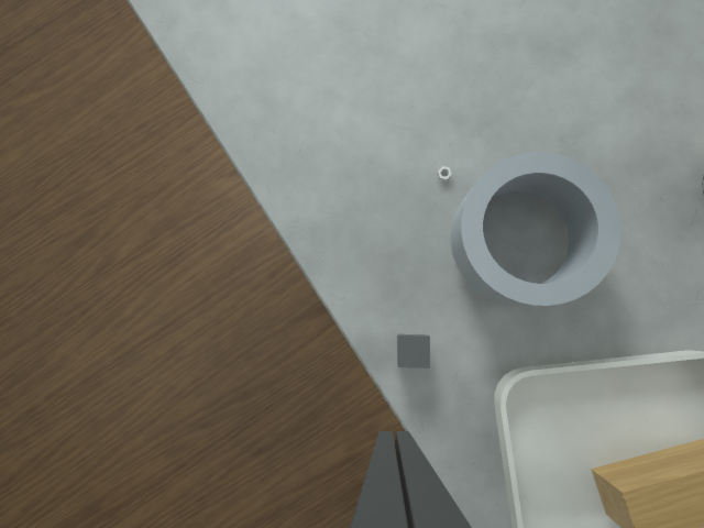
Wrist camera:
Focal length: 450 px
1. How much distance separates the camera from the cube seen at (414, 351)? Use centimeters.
It's 32.5 centimetres away.
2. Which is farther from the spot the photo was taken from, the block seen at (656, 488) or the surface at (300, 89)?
Farther: the surface at (300, 89)
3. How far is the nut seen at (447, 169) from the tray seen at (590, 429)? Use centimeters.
Just about 22.1 centimetres.
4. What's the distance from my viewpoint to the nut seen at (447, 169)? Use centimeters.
About 35.6 centimetres.
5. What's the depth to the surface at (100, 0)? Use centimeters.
The surface at (100, 0) sits about 146.0 centimetres away.
